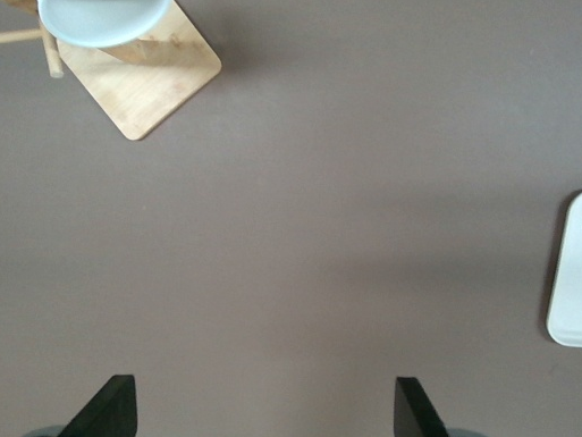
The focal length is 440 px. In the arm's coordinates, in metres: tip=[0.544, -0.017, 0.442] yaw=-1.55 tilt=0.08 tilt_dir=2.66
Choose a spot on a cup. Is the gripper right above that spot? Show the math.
Cup: at (97, 1)
Where the gripper would land: (297, 229)
Error right in the image ≈ -0.130 m
Error up in the image ≈ 0.203 m
Image right, in the arm's axes = (cos(yaw), sin(yaw)) = (cos(-1.55), sin(-1.55)) = (0.021, -1.000)
Image up, in the arm's axes = (-sin(yaw), cos(yaw)) = (1.000, 0.021)
Move = error right * image right + error up * image up = -0.130 * (0.021, -1.000) + 0.203 * (1.000, 0.021) = (0.200, 0.134) m
Target = tip + move = (0.544, -0.017) + (0.200, 0.134) = (0.744, 0.117) m
Distance to move = sqrt(0.200^2 + 0.134^2) = 0.241 m
Lined up (within 0.02 m)? 0.241 >= 0.02, so no
